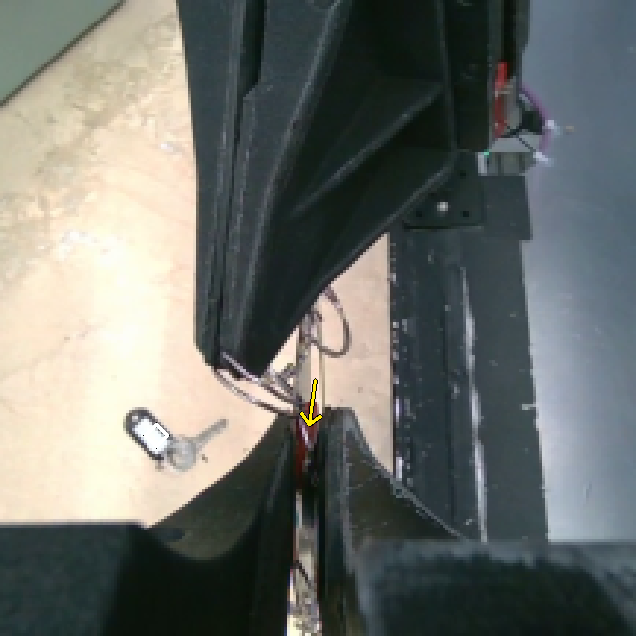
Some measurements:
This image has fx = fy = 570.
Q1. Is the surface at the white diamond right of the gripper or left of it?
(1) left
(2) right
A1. 1

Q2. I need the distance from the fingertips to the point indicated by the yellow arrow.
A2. 1.3 centimeters

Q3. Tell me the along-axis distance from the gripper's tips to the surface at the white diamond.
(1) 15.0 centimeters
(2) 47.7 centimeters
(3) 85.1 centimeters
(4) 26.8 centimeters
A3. 1

